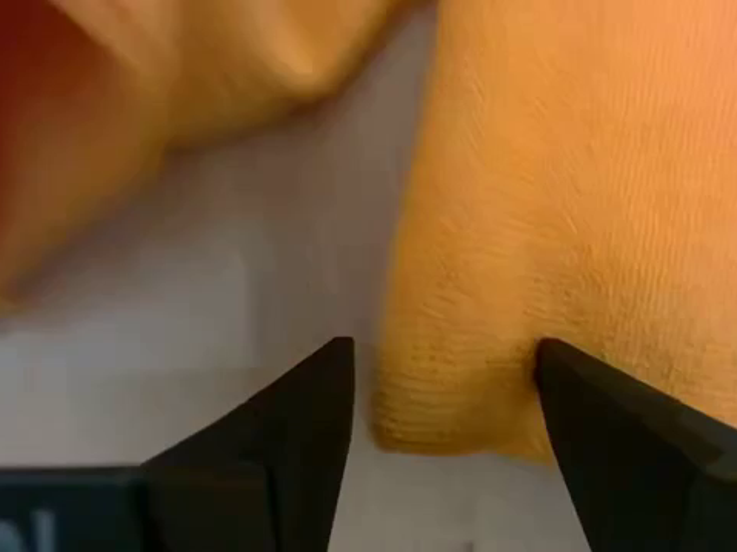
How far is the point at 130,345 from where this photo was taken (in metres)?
0.134

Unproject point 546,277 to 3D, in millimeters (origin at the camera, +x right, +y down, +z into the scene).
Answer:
(40, 0, 108)

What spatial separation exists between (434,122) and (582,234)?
0.135 ft

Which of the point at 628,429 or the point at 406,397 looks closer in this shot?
the point at 628,429

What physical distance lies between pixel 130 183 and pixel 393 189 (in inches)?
2.48

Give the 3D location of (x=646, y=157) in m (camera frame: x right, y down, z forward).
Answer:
(0.063, -0.027, 0.107)

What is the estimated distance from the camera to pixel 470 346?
105 millimetres

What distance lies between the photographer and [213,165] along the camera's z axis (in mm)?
127

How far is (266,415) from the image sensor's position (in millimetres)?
71

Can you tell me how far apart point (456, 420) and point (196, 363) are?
0.068m

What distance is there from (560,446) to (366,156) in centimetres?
7.6

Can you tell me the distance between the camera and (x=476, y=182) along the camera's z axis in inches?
4.21

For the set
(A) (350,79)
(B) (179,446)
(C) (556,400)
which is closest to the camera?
(B) (179,446)

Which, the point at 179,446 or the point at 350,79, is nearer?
the point at 179,446

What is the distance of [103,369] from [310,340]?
0.056 metres

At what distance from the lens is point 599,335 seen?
0.107 metres

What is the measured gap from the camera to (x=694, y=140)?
10.6cm

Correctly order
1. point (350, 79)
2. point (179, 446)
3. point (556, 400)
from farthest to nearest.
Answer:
point (350, 79)
point (556, 400)
point (179, 446)

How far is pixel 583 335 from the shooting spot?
0.353 ft

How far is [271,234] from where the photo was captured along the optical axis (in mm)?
125

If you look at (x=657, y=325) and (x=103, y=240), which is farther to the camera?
(x=103, y=240)

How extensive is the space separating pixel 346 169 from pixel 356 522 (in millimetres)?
88

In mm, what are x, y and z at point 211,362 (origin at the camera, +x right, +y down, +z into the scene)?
(-39, 22, 131)
